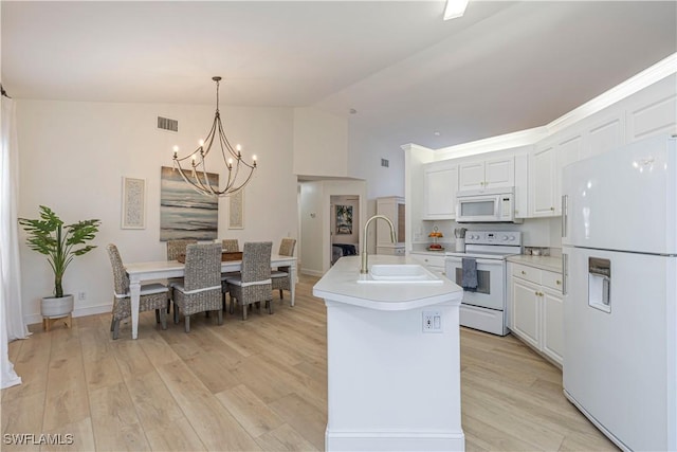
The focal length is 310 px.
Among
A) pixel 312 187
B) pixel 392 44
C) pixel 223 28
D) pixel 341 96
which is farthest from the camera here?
pixel 312 187

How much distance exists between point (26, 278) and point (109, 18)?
127 inches

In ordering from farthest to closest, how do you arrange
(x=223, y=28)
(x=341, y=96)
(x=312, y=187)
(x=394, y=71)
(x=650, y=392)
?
(x=312, y=187), (x=341, y=96), (x=394, y=71), (x=223, y=28), (x=650, y=392)

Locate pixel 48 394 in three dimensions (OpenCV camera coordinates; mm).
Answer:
(-2038, 1181, 2170)

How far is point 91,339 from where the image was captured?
3.24 meters

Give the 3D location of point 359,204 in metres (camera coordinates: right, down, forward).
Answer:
(0.48, -0.50, 7.25)

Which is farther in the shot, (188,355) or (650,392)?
(188,355)

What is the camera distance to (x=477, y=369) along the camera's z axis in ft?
8.37

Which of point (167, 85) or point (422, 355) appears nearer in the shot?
point (422, 355)

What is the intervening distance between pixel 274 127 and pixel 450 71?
3.23m

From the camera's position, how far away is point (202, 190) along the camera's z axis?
13.9ft

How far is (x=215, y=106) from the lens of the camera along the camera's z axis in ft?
16.5

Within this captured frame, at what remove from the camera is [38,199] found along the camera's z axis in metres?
3.78

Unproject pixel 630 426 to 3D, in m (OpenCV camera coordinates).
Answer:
(1.46, 1.00, 1.54)

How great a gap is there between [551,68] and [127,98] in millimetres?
5408

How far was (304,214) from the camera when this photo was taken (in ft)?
26.1

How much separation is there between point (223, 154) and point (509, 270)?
179 inches

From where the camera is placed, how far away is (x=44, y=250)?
345cm

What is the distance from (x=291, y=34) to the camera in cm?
292

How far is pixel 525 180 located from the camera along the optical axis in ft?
11.6

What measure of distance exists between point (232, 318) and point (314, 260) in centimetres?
364

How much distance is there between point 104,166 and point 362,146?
4741 millimetres

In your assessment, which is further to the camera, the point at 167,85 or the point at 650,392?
the point at 167,85
